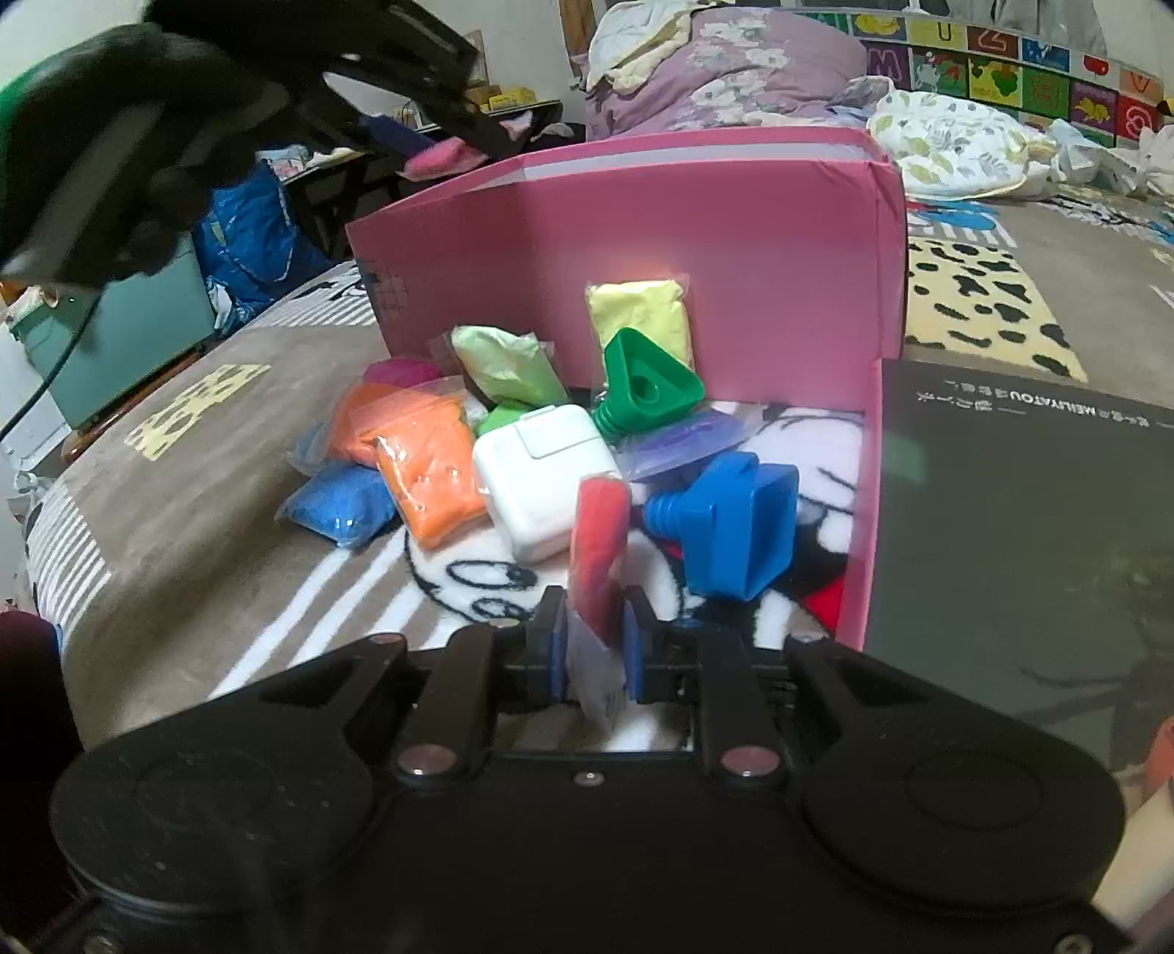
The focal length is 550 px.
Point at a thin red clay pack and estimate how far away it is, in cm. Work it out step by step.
Position in the image: (600, 543)
Endpoints: (570, 556), (622, 563)
Size in the image = sqrt((622 - 570)^2 + (563 - 556)^2) = 52 px
Real size ≈ 1.3 cm
Depth = focal length * real size / size in the image = 550 * 1.3 / 52 = 13.8 cm
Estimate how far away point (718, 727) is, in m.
0.063
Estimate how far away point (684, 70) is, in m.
0.967
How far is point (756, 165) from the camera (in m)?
0.169
